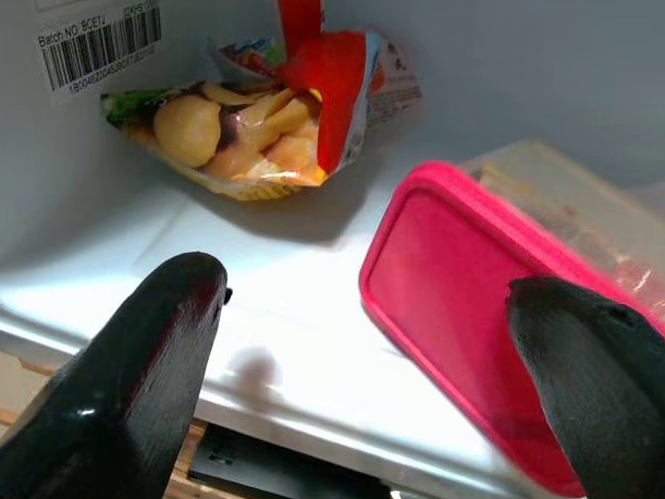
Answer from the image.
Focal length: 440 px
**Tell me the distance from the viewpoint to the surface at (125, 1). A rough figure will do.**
Approximately 0.17m.

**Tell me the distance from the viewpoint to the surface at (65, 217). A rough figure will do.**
Approximately 0.17m.

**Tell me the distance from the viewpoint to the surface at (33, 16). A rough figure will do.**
Approximately 0.14m.

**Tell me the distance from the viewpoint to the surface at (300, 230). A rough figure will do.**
Approximately 0.19m.

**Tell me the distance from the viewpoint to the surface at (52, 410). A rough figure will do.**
Approximately 0.06m.

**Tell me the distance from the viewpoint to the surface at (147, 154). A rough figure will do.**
Approximately 0.19m.

